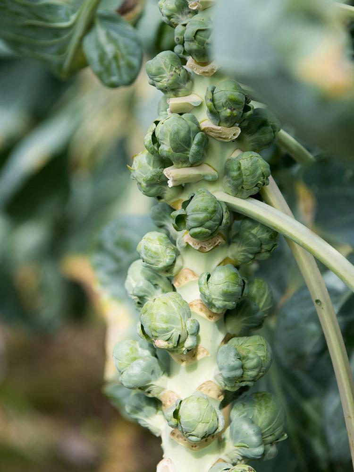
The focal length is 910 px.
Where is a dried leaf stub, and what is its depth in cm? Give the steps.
Position in the image: (189, 444)
Edges: (171, 437), (209, 444)
Size in the image = sqrt((209 - 171)^2 + (444 - 437)^2) = 39 px
Physical size: about 2.1 cm
Depth = focal length * physical size / size in the image = 910 * 2.1 / 39 = 49.0 cm
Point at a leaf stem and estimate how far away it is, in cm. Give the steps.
Position in the image: (295, 149)
Edges: (278, 133), (312, 163)
Size in the image = sqrt((312 - 278)^2 + (163 - 133)^2) = 45 px
Physical size: about 3.0 cm
Depth = focal length * physical size / size in the image = 910 * 3.0 / 45 = 60.7 cm
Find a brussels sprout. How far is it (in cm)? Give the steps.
Position in the image: (256, 427)
Edges: (236, 461), (271, 393)
Size in the image = sqrt((271 - 236)^2 + (461 - 393)^2) = 76 px
Physical size: about 4.1 cm
Depth = focal length * physical size / size in the image = 910 * 4.1 / 76 = 49.1 cm
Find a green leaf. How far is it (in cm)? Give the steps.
Position in the image: (113, 49)
Edges: (103, 11), (122, 84)
Size in the image = sqrt((122 - 103)^2 + (84 - 11)^2) = 75 px
Physical size: about 5.3 cm
Depth = focal length * physical size / size in the image = 910 * 5.3 / 75 = 64.3 cm
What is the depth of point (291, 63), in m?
0.35
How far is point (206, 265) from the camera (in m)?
0.50
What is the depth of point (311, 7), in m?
0.36
